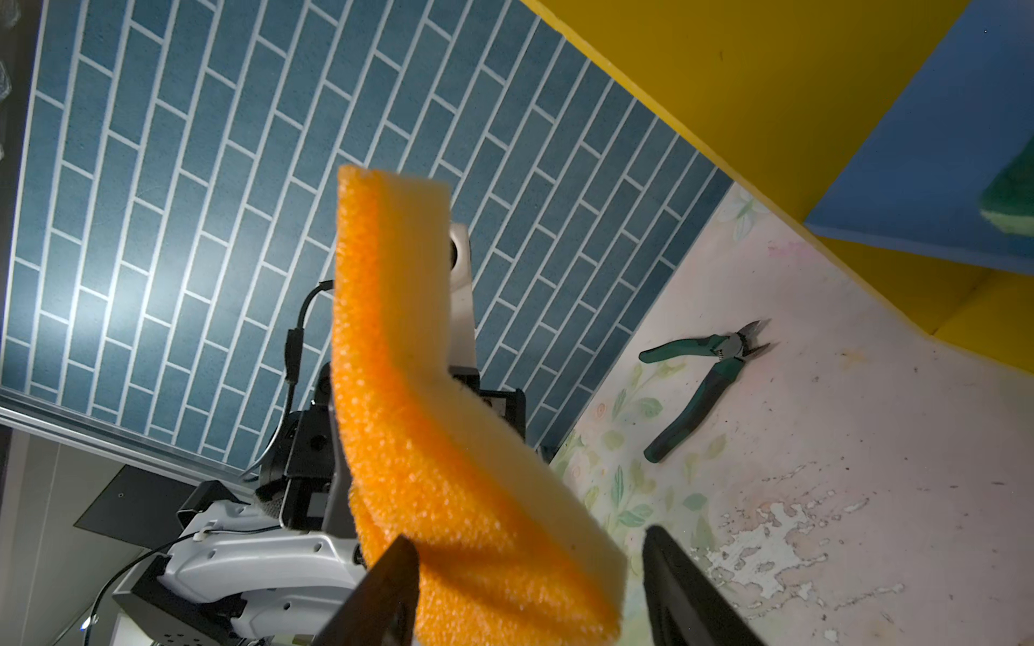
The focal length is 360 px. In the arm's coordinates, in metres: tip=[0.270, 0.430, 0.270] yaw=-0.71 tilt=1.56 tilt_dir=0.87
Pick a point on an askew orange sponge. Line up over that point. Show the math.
Askew orange sponge: pixel (522, 566)
Where the gripper would land: below the picture
Gap right in the picture ≈ 0.014 m
Gap up in the picture ≈ -0.015 m (as if seen from straight overhead; perspective puts the point's pixel above the landing spot)
Picture right, in the arm's axes = (cos(yaw), sin(yaw)) = (cos(-0.71), sin(-0.71)) = (0.758, -0.652)
Picture up, in the arm's axes = (-sin(yaw), cos(yaw)) = (0.652, 0.758)
Move = gap right · picture right + gap up · picture up = 0.014 · (0.758, -0.652) + (-0.015) · (0.652, 0.758) = (0.001, -0.020) m
New position = tip + move = (0.270, 0.430) + (0.001, -0.020) = (0.271, 0.410) m
Length of the move = √(0.001² + (-0.020)²) = 0.02002 m
Lined up to begin with (within 0.02 m)? 0.02002 ≥ 0.02, so no
